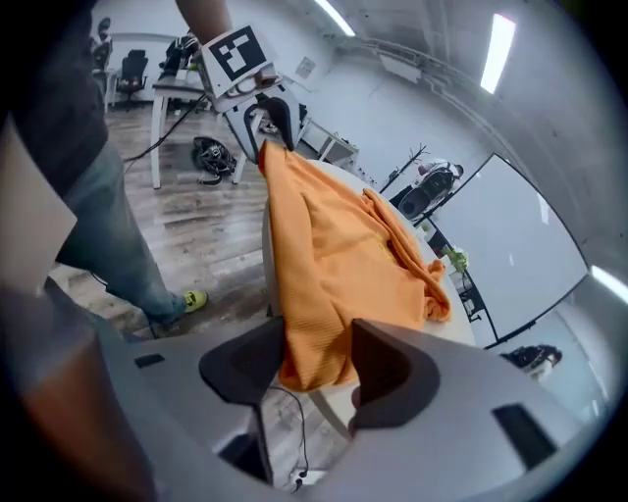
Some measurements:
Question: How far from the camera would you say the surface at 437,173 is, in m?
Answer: 1.446

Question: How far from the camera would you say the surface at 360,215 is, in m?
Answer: 0.281

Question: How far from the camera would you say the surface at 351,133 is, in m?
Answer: 3.016

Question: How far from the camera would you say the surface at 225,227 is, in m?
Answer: 0.933

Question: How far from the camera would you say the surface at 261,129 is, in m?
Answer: 2.699

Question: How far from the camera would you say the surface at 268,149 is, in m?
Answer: 0.197

